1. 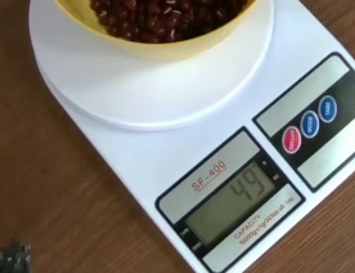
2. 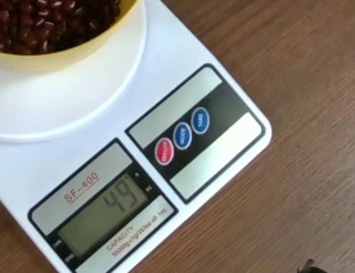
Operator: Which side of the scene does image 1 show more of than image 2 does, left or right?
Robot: Left.
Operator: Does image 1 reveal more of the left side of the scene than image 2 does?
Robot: Yes.
